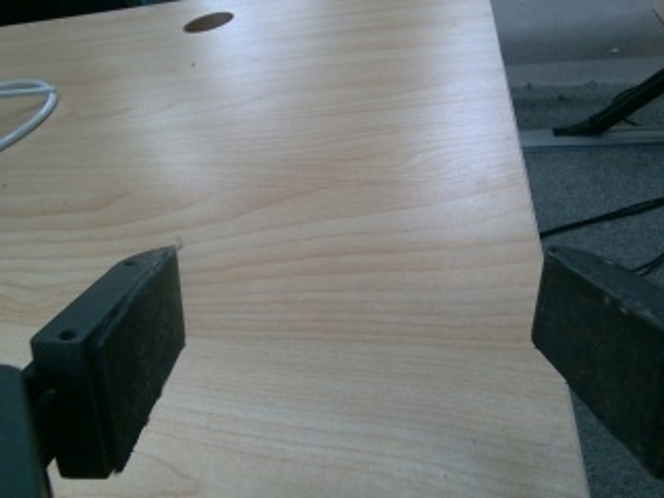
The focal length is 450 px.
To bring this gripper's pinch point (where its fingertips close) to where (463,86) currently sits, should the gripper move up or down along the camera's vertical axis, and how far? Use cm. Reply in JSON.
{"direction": "up", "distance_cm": 10.0}

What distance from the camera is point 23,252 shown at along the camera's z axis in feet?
0.716

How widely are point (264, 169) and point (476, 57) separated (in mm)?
154

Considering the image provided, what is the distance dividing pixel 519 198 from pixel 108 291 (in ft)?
0.535

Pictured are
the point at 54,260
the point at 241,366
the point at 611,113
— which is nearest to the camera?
the point at 241,366

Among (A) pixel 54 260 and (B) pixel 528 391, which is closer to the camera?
(B) pixel 528 391

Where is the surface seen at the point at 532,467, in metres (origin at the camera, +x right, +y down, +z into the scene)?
(0.053, 0.057, 0.119)

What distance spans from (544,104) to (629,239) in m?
0.596

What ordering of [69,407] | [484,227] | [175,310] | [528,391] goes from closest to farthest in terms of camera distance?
[69,407], [175,310], [528,391], [484,227]

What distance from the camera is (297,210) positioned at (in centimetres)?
20.6

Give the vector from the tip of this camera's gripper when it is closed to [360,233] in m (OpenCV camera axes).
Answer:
(0.005, -0.013, 0.077)

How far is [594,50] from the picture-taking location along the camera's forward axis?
155.4 centimetres

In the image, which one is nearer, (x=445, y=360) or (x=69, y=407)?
(x=69, y=407)

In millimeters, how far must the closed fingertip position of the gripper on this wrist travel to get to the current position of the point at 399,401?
49

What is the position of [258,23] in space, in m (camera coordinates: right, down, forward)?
(-0.064, -0.197, 0.392)

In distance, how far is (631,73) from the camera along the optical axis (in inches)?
55.65

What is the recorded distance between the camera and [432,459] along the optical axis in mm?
124

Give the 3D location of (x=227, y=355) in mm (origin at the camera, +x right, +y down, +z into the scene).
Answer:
(-37, 38, 158)

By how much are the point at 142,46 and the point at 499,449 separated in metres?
0.427

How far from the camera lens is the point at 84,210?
235 mm

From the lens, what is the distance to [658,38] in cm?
153.6

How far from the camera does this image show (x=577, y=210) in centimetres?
104.8

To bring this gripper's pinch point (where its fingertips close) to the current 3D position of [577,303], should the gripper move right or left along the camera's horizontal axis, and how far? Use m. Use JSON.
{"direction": "right", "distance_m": 0.039}

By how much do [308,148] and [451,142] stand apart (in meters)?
0.074

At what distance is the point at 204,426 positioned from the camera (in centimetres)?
14.2

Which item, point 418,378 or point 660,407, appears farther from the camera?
point 418,378

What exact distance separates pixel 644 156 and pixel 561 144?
0.630 ft
